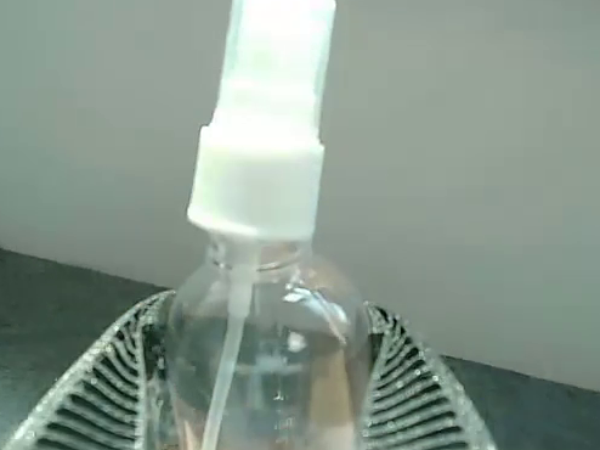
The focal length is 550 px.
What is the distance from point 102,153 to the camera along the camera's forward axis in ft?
1.027

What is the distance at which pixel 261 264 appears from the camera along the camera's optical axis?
10.5 cm

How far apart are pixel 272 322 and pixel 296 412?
19 millimetres

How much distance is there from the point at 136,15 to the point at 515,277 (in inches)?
9.66

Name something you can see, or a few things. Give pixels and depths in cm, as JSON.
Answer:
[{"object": "upright capped bottle", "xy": [261, 389], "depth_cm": 10.9}]

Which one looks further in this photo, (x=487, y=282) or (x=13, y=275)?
(x=13, y=275)

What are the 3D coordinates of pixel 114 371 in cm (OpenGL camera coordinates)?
(-3.3, -2.6, -9.7)

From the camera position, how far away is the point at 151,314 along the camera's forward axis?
114mm

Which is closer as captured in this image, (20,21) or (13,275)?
(20,21)

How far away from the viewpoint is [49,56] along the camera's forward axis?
0.948ft

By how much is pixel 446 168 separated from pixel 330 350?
195 mm

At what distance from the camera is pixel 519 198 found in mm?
286

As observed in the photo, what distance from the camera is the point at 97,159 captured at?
1.035 ft

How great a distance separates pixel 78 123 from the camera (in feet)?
1.004

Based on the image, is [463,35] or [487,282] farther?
[487,282]

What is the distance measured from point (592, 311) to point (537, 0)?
173 millimetres

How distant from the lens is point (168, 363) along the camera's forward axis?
111 mm

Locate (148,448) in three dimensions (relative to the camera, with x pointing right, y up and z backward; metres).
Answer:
(-0.024, -0.035, -0.087)
